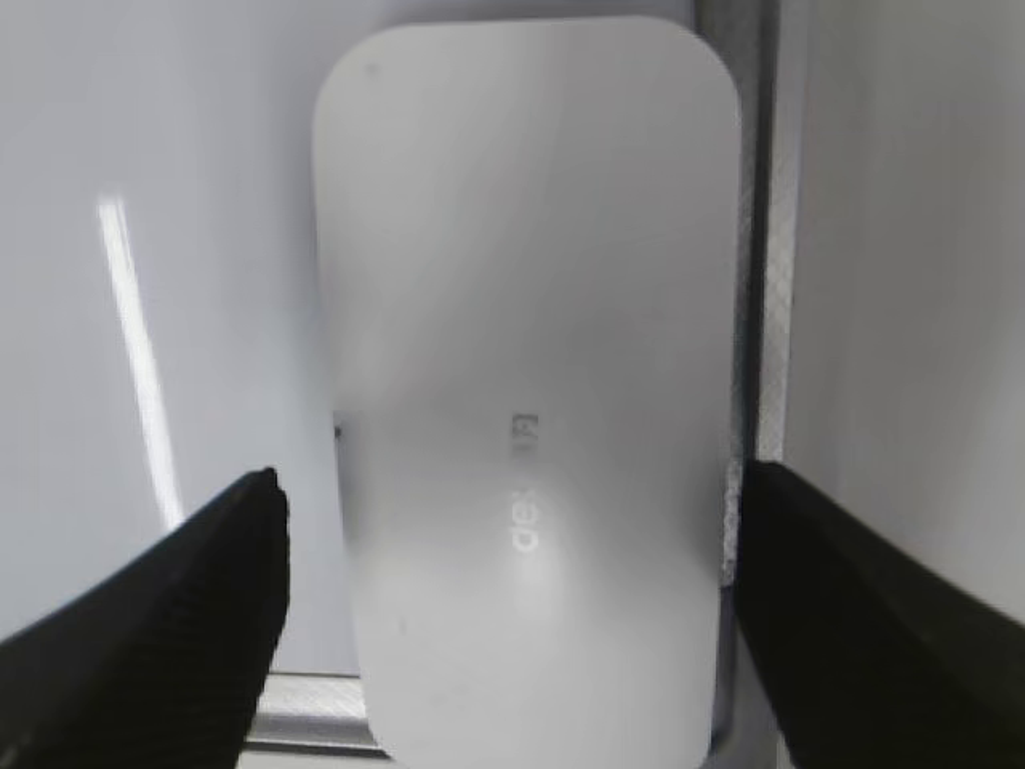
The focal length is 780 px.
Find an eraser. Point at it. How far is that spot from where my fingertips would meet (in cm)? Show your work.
Where the fingertips would meet: pixel (508, 520), depth ≈ 12.1 cm
Eraser: pixel (529, 369), depth ≈ 11.8 cm
Ahead = object depth − fingertip depth = 11.8 − 12.1 = -0.3 cm
Right of the fingertips ≈ 0.3 cm
Down from the fingertips ≈ -2.3 cm
Distance = √(ahead² + right² + down²) = √((-0.3)² + 0.3² + (-2.3)²) = 2.3 cm
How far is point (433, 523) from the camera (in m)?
0.126
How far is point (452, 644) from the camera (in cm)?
13.3
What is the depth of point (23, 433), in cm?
16.7
